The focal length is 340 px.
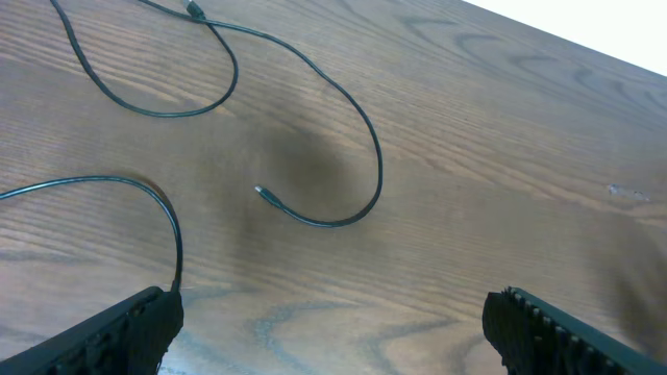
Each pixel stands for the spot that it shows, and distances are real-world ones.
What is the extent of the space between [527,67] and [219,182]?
0.534 metres

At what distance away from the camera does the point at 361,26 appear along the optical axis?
49.6cm

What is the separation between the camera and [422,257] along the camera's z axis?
38.6cm

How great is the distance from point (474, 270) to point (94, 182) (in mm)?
416

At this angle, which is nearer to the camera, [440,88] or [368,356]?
[368,356]

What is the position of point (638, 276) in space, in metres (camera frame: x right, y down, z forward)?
(0.418, 0.123, 0.464)

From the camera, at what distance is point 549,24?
0.612 meters

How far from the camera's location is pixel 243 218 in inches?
13.70

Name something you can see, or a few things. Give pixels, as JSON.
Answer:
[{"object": "black cord", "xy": [177, 234]}]

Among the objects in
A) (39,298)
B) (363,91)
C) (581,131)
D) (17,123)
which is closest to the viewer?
(39,298)

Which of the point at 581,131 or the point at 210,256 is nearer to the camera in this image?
the point at 210,256

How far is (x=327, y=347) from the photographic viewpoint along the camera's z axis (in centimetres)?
32.5

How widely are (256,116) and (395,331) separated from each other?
0.926 feet

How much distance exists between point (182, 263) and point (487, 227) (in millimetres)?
352

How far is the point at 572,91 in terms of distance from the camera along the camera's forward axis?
0.578 m

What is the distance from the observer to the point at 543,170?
1.605ft

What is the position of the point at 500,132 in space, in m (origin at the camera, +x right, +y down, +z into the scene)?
(0.241, -0.080, 0.493)

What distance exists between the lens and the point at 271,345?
0.312m
